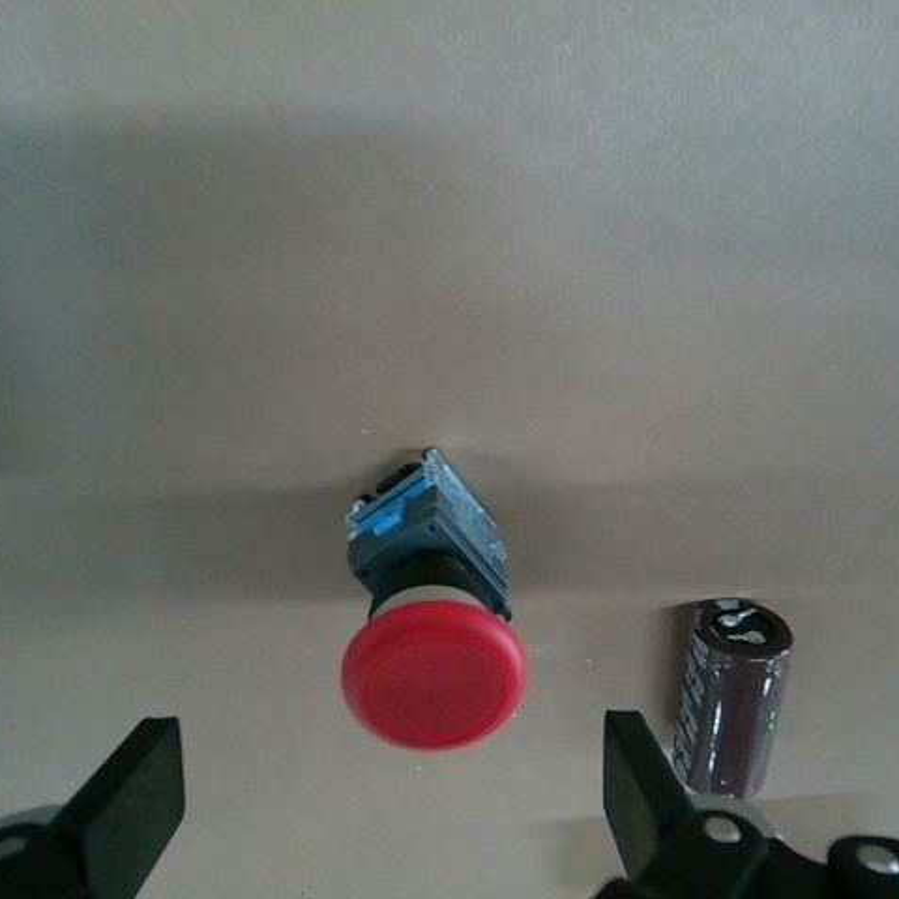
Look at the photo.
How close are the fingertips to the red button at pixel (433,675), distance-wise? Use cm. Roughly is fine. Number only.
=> 3
